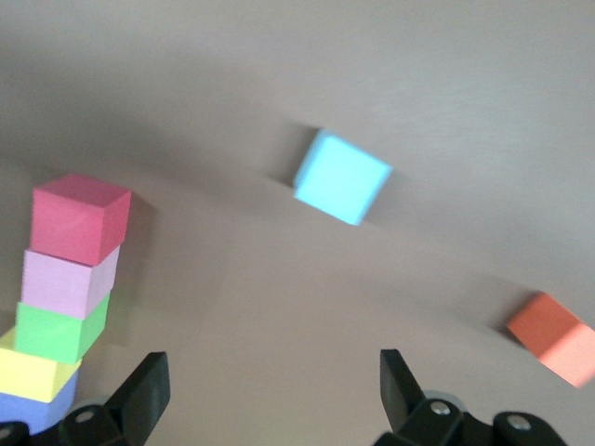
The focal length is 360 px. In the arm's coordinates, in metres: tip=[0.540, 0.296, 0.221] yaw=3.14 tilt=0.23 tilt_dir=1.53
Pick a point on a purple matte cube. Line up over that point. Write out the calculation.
Purple matte cube: pixel (59, 285)
Going straight down, the gripper lands at: (288, 207)
Offset right in the picture ≈ -0.214 m
Offset up in the picture ≈ -0.054 m
Picture right, in the arm's axes = (cos(yaw), sin(yaw)) = (cos(3.14), sin(3.14)) = (-1.000, 0.002)
Picture up, in the arm's axes = (-sin(yaw), cos(yaw)) = (-0.002, -1.000)
Move = offset right · picture right + offset up · picture up = -0.214 · (-1.000, 0.002) + (-0.054) · (-0.002, -1.000) = (0.214, 0.054) m
Target = tip + move = (0.540, 0.296) + (0.214, 0.054) = (0.754, 0.350) m
Length of the move = √(0.214² + 0.054²) = 0.221 m
Lined up before moving (within 0.02 m)? 0.221 ≥ 0.02, so no
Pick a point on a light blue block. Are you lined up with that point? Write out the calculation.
Light blue block: pixel (339, 178)
Going straight down, the gripper lands at: (288, 207)
Offset right in the picture ≈ 0.046 m
Offset up in the picture ≈ 0.044 m
Picture right, in the arm's axes = (cos(yaw), sin(yaw)) = (cos(3.14), sin(3.14)) = (-1.000, 0.002)
Picture up, in the arm's axes = (-sin(yaw), cos(yaw)) = (-0.002, -1.000)
Move = offset right · picture right + offset up · picture up = 0.046 · (-1.000, 0.002) + 0.044 · (-0.002, -1.000) = (-0.046, -0.044) m
Target = tip + move = (0.540, 0.296) + (-0.046, -0.044) = (0.494, 0.252) m
Length of the move = √((-0.046)² + (-0.044)²) = 0.064 m
Lined up (within 0.02 m)? 0.064 ≥ 0.02, so no
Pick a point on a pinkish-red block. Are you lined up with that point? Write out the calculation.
Pinkish-red block: pixel (79, 223)
Going straight down, the gripper lands at: (288, 207)
Offset right in the picture ≈ -0.181 m
Offset up in the picture ≈ 0.007 m, after correcting for the viewing angle (in raw pixels, the point is below the landing spot)
Picture right, in the arm's axes = (cos(yaw), sin(yaw)) = (cos(3.14), sin(3.14)) = (-1.000, 0.002)
Picture up, in the arm's axes = (-sin(yaw), cos(yaw)) = (-0.002, -1.000)
Move = offset right · picture right + offset up · picture up = -0.181 · (-1.000, 0.002) + 0.007 · (-0.002, -1.000) = (0.181, -0.007) m
Target = tip + move = (0.540, 0.296) + (0.181, -0.007) = (0.721, 0.289) m
Length of the move = √(0.181² + (-0.007)²) = 0.181 m
Lined up (within 0.02 m)? 0.181 ≥ 0.02, so no
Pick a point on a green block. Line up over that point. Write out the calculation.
Green block: pixel (50, 334)
Going straight down, the gripper lands at: (288, 207)
Offset right in the picture ≈ -0.238 m
Offset up in the picture ≈ -0.111 m
Picture right, in the arm's axes = (cos(yaw), sin(yaw)) = (cos(3.14), sin(3.14)) = (-1.000, 0.002)
Picture up, in the arm's axes = (-sin(yaw), cos(yaw)) = (-0.002, -1.000)
Move = offset right · picture right + offset up · picture up = -0.238 · (-1.000, 0.002) + (-0.111) · (-0.002, -1.000) = (0.238, 0.111) m
Target = tip + move = (0.540, 0.296) + (0.238, 0.111) = (0.778, 0.407) m
Length of the move = √(0.238² + 0.111²) = 0.263 m
Lined up before moving (within 0.02 m)? 0.263 ≥ 0.02, so no
